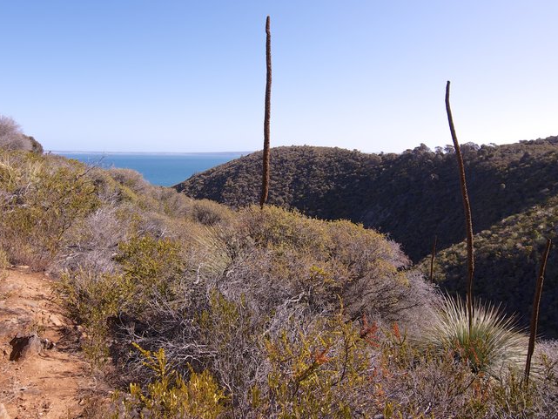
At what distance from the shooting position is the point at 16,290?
469cm

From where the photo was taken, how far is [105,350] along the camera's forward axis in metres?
3.92

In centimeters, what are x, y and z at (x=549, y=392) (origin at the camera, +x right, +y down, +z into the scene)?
(291, 197, 400)

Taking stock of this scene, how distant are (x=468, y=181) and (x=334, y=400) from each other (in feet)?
109

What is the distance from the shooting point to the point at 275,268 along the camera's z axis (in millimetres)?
5672

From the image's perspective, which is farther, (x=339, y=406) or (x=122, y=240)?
(x=122, y=240)

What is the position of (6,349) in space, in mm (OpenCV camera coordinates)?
(-2679, 1379, 3699)

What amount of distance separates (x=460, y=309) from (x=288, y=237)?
3.60 metres

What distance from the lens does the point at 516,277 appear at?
18.8 m

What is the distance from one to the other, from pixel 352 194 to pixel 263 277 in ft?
116

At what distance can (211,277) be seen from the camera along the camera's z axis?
4.94m

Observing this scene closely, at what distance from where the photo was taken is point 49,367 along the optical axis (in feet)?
12.0

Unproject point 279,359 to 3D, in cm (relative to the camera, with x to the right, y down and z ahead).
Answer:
(0, 116, 290)

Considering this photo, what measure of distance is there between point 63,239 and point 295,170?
3848 centimetres

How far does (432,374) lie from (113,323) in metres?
3.74

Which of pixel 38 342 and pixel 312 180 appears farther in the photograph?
pixel 312 180

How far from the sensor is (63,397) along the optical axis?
10.6ft

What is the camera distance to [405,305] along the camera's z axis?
7.54 metres

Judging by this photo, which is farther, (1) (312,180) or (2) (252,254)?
(1) (312,180)

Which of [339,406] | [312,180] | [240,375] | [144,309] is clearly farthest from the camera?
[312,180]

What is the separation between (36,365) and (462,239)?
2653 cm

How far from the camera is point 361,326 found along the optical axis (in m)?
6.19

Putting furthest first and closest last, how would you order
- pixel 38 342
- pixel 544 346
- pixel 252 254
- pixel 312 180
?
pixel 312 180 → pixel 544 346 → pixel 252 254 → pixel 38 342
